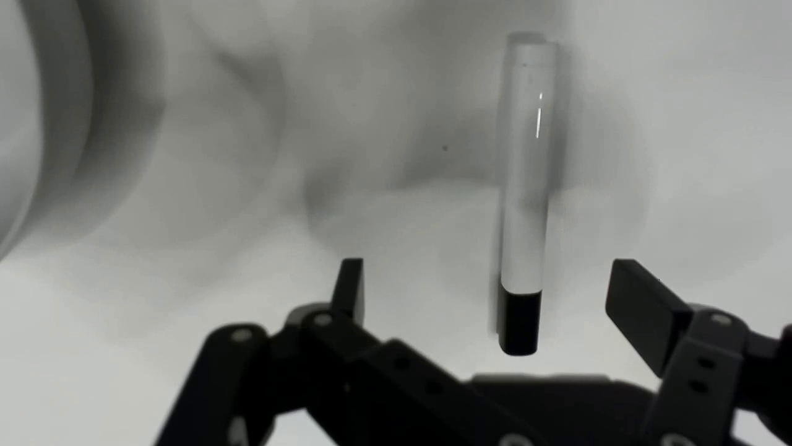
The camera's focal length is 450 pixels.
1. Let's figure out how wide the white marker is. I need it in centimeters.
Approximately 2 cm
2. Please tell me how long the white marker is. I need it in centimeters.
Approximately 15 cm
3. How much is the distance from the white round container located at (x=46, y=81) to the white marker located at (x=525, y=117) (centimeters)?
Approximately 16 cm
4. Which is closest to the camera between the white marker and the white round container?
The white round container
